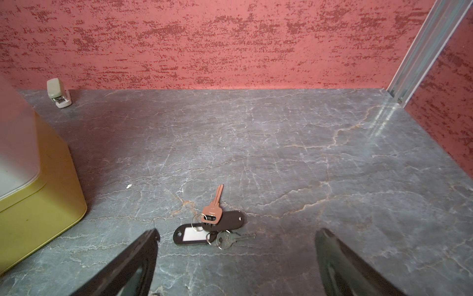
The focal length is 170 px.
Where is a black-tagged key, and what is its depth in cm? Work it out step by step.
Location: (186, 236)
Opposite edges: (173, 235), (216, 232)
Size in the image = √((216 - 173)² + (235 - 232)²) = 43 px
Real size ≈ 4.9 cm
Distance = focal length · real size / size in the image = 170 · 4.9 / 43 = 19.4 cm
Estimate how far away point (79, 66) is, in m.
0.479
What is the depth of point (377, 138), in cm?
26.8
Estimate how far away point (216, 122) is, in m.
0.329
